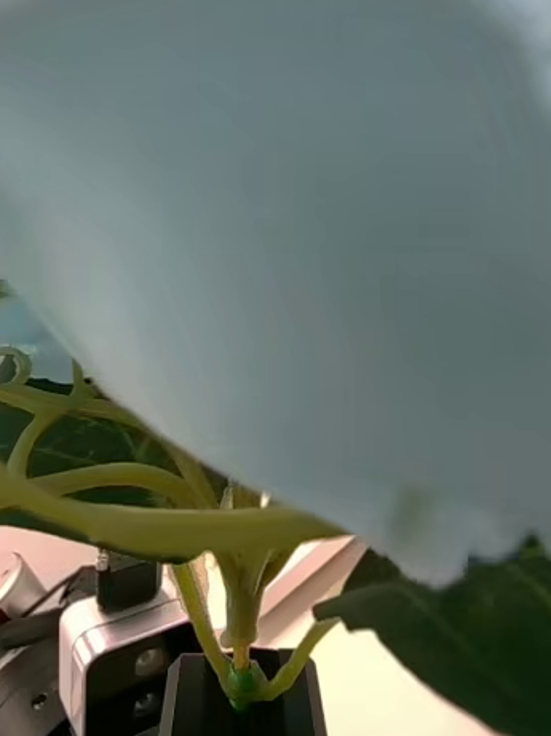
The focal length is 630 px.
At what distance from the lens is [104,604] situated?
0.188 metres

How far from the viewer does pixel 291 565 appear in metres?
0.590

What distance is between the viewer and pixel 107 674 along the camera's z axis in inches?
7.05

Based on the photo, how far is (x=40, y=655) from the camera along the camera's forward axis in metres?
0.262

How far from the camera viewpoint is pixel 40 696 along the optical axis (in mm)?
235

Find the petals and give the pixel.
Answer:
[256,166]

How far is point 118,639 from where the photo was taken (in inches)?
7.11

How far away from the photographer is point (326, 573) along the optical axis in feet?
1.999
